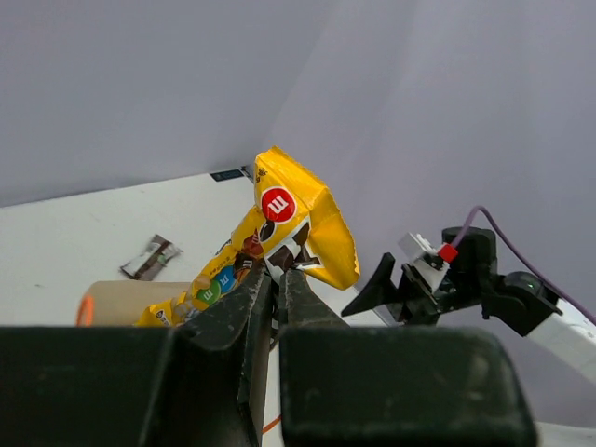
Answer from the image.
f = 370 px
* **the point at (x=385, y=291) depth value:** 564 mm
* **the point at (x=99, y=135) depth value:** 661 mm
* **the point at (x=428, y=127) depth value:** 776 mm
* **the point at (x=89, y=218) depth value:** 695 mm
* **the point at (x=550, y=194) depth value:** 676 mm
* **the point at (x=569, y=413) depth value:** 766 mm
